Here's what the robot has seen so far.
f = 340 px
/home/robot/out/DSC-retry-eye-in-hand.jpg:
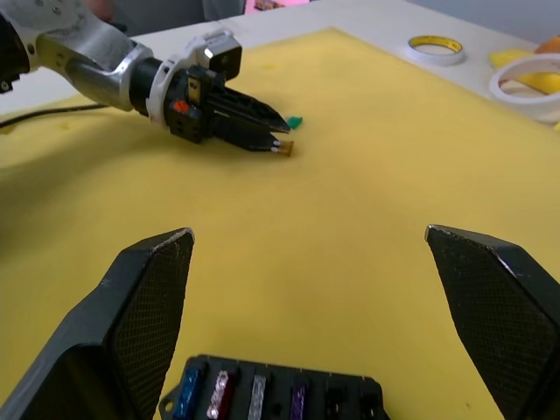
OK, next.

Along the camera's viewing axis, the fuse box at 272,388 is 15.8cm out.
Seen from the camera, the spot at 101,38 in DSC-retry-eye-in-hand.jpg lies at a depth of 28.8cm.
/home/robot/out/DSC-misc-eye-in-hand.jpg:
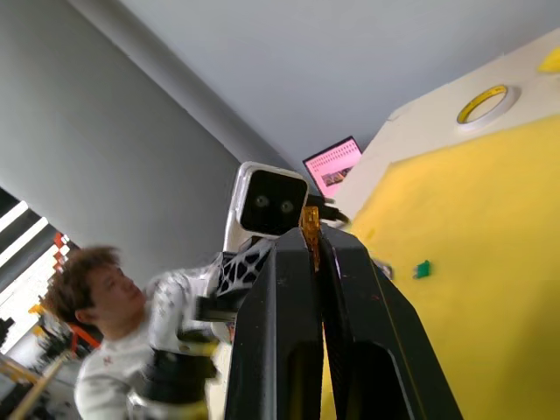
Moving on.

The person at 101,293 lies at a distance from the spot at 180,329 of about 71.0cm.
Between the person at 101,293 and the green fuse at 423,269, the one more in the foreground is the green fuse.
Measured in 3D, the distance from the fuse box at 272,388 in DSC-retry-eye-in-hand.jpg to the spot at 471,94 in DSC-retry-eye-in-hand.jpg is 40.8cm.
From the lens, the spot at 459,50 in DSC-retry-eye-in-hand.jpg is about 53.1cm away.
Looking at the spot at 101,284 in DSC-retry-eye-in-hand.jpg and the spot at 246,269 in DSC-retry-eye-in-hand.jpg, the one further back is the spot at 246,269 in DSC-retry-eye-in-hand.jpg.
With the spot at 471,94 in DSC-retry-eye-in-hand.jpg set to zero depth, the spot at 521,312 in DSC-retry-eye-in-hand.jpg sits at -34.5cm.
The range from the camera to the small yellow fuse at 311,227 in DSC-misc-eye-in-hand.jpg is 9.5cm.
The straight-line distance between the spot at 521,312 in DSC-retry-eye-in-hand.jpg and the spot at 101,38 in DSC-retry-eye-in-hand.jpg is 33.9cm.
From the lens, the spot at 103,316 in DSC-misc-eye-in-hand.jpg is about 87.2cm away.
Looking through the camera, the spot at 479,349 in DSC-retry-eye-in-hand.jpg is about 7.8cm away.
